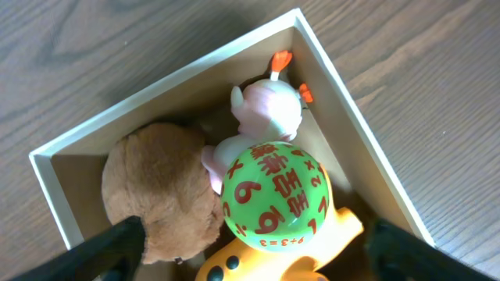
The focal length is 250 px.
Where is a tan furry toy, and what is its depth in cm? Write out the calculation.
Pixel: (157, 188)
Edges: (143, 129), (176, 260)
Size in the image = √((176 - 143)² + (260 - 129)²) = 135 px
Physical size ≈ 9.5 cm
Distance from the camera = focal length · physical size / size in the image = 250 · 9.5 / 135 = 17.6 cm
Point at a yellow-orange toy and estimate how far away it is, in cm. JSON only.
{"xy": [240, 264], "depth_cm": 17.0}
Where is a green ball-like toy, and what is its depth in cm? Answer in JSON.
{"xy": [275, 198], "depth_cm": 11.7}
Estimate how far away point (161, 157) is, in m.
0.171
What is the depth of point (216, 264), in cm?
17.5
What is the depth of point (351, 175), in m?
0.211
